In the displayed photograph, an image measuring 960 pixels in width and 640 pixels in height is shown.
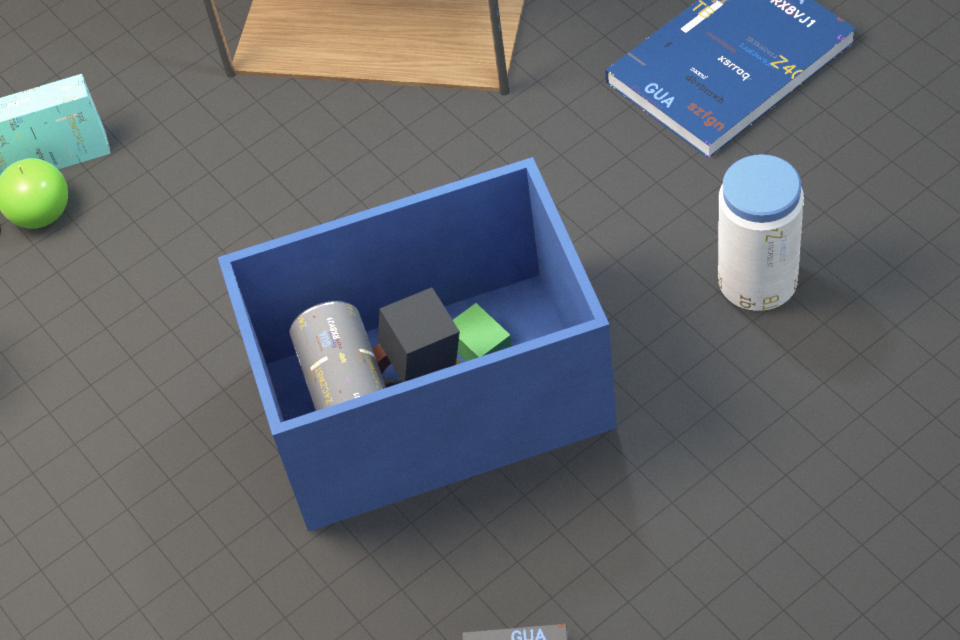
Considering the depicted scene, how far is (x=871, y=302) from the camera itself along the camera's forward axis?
176.1 cm

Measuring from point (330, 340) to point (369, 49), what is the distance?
480 mm

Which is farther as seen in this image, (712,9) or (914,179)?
(712,9)

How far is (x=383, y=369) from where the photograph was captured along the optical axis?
1.711 m

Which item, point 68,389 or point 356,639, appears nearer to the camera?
point 356,639

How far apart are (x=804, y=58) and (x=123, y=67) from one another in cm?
74.1

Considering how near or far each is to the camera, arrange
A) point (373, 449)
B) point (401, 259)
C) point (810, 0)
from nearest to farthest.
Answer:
point (373, 449) → point (401, 259) → point (810, 0)

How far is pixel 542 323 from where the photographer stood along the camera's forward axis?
178.1cm

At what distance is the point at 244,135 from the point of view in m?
1.962

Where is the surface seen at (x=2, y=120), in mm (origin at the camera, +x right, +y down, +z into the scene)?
(-488, -204, 1881)

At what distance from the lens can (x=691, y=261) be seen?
1.809 meters

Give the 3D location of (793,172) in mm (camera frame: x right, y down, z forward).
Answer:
(284, -133, 1667)

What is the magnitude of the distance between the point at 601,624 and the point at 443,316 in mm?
303

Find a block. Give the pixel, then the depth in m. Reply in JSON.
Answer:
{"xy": [479, 334], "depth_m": 1.740}

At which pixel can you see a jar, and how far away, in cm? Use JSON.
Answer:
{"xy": [759, 232], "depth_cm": 166.1}

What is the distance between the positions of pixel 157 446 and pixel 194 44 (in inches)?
20.47

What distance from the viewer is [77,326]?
183.9cm

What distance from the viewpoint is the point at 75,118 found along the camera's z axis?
1909 millimetres

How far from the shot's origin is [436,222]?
5.573ft
